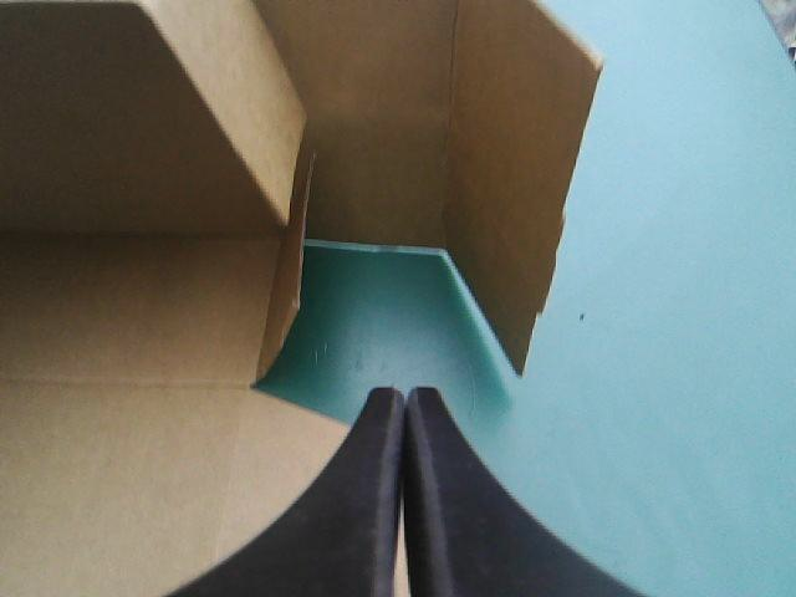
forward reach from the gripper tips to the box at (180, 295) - 24.0 centimetres
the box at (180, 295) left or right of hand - left
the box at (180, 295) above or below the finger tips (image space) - above
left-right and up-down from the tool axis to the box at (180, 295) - 13.2 centimetres to the left, 7.3 centimetres down
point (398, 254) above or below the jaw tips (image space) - above
